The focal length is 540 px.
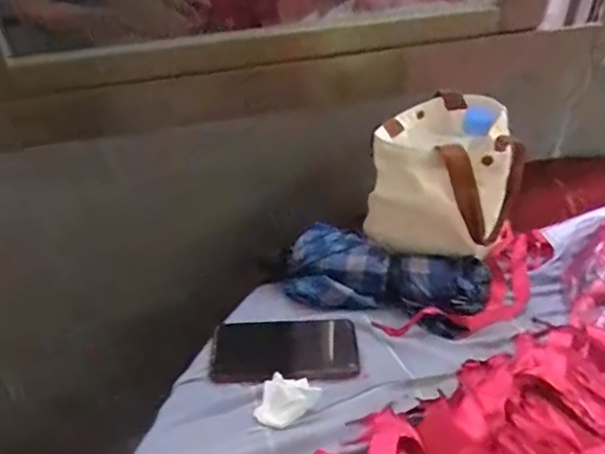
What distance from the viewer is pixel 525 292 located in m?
0.673

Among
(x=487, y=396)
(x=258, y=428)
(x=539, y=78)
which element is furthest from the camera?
(x=539, y=78)

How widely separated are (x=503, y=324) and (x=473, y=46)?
38.1 cm

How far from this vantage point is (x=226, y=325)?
64.3cm

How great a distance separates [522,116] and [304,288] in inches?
18.82

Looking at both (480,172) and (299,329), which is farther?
(299,329)

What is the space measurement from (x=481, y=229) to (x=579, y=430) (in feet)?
0.715

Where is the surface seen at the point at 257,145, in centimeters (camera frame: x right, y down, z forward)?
(-6.8, -12.4, 81.8)

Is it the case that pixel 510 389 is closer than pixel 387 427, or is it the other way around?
pixel 387 427

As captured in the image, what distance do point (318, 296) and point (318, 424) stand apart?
155mm

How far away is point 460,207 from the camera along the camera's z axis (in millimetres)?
588

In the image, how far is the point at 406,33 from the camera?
0.685 metres

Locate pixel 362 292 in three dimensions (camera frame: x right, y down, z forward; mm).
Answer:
(70, 77, 635)

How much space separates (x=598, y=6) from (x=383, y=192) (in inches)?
18.07

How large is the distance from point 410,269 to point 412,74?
1.000 feet

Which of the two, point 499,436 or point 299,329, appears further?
point 299,329

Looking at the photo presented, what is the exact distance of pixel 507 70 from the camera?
79.7 centimetres

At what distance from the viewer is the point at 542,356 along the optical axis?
54.0cm

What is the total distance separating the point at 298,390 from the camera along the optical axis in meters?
0.542

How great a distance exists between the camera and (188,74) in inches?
25.72

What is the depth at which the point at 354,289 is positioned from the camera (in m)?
0.637

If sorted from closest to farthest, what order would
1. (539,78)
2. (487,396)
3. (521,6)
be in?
(487,396)
(521,6)
(539,78)

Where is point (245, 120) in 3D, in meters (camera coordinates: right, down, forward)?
(-0.081, -0.151, 0.766)
